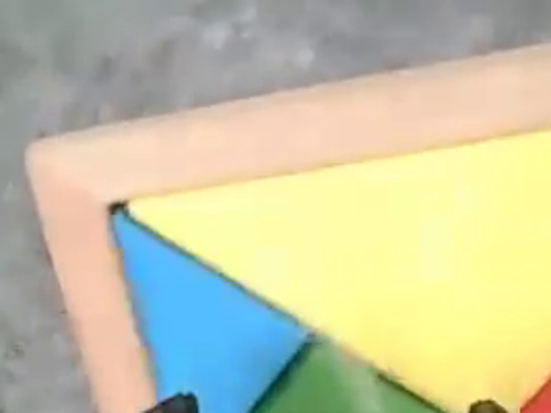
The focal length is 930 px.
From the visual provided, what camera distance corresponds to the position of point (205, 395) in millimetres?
146

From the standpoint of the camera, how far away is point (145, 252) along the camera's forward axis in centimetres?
13.7

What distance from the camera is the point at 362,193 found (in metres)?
0.14

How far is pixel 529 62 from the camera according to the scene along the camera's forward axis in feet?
0.43

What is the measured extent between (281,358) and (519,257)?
0.129 feet

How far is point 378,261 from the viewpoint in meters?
0.14

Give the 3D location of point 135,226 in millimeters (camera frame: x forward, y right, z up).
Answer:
(136, -21, -3)

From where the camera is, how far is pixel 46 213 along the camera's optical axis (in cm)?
13.6

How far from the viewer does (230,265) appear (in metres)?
0.14

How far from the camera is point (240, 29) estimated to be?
0.14 metres

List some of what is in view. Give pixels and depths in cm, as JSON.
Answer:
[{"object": "square wooden tray", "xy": [75, 263], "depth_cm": 13.8}, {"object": "small blue triangle", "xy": [207, 333], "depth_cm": 14.2}, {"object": "yellow triangle", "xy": [463, 263], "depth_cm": 13.9}]

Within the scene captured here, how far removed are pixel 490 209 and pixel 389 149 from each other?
1.8cm

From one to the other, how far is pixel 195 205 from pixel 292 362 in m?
0.03

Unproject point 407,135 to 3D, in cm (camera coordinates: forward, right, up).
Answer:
(13.3, 1.9, 1.0)
